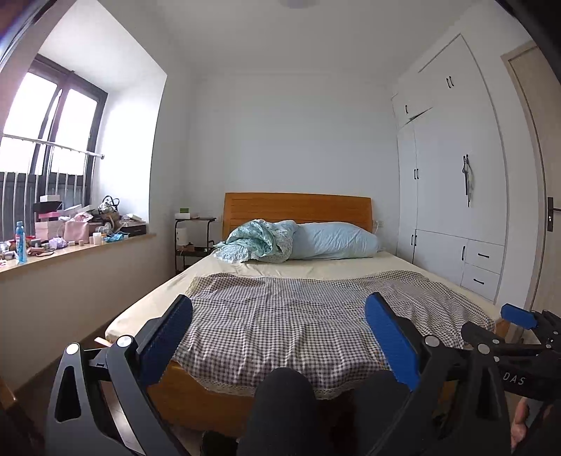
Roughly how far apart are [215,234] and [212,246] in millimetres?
142

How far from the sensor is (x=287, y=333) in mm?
624

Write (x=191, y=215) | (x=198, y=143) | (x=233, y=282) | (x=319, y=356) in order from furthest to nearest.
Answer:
(x=198, y=143) → (x=191, y=215) → (x=233, y=282) → (x=319, y=356)

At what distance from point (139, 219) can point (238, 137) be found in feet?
4.876

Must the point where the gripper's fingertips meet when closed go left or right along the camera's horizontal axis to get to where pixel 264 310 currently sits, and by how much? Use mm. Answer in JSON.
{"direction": "left", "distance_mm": 46}

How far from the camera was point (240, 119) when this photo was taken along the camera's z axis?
7.776 feet

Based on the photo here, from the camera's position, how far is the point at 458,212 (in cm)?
135.0

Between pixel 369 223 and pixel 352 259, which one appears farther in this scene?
pixel 369 223

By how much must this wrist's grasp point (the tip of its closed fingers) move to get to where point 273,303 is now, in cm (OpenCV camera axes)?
(-1.4, 24.1, 73.0)

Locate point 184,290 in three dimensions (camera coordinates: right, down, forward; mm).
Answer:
(-448, 263, 962)

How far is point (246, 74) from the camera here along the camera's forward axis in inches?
90.34

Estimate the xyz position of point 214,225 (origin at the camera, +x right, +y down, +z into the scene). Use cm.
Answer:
(-67.0, -11.7, 223.5)

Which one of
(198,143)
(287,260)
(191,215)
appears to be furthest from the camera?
(198,143)

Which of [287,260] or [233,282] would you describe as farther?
[287,260]

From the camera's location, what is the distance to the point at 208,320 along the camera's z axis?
2.274ft

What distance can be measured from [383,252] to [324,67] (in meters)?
2.343

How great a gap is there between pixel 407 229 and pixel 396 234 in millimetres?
232

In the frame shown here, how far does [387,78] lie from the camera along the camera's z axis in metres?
2.019

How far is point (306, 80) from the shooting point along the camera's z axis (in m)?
2.294

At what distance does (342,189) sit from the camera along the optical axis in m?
2.436

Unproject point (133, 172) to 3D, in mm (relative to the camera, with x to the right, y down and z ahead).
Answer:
(-1373, -606, 1678)

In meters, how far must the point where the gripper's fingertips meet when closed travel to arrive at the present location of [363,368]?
0.522

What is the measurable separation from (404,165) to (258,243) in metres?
2.063

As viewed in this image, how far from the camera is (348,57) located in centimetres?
179.3

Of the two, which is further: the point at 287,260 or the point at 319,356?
the point at 287,260

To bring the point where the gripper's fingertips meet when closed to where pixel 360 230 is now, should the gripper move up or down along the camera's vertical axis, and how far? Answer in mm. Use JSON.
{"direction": "up", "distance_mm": 86}

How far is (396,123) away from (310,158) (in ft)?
4.424
